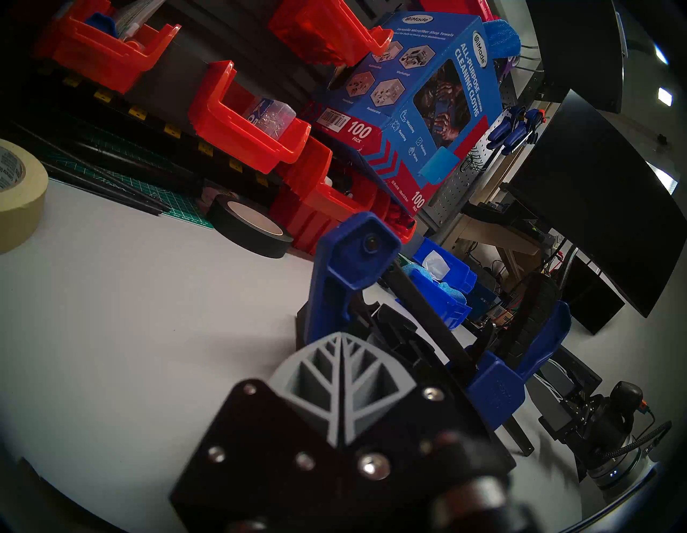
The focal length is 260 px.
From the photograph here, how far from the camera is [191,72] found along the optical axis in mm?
280

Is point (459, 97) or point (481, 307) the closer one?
point (459, 97)

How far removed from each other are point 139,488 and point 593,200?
36.19 inches

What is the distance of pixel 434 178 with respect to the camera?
394 mm

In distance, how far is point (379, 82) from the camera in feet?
1.00

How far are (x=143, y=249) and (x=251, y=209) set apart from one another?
0.20 metres

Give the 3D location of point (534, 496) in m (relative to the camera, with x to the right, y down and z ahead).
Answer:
(0.172, 0.206, 0.176)

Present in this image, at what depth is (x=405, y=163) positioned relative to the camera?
0.34 meters

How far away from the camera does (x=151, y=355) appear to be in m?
0.11

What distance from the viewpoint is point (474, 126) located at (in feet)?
1.21

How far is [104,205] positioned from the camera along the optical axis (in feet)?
0.58

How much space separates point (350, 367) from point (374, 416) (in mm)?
20

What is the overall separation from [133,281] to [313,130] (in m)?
0.31

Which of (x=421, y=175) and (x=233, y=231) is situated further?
(x=421, y=175)

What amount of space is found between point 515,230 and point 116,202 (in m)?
1.18

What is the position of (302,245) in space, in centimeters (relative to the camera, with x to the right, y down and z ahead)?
(-6.6, -3.6, 42.6)

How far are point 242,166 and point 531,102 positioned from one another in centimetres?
99.2

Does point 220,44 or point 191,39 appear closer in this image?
point 191,39

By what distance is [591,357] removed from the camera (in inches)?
67.67

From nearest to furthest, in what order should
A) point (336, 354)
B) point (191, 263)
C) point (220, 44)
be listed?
point (336, 354), point (191, 263), point (220, 44)

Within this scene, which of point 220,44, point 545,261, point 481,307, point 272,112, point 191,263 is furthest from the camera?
point 545,261

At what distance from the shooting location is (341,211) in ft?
1.16

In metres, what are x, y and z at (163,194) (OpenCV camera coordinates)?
(-0.201, -0.082, 0.268)
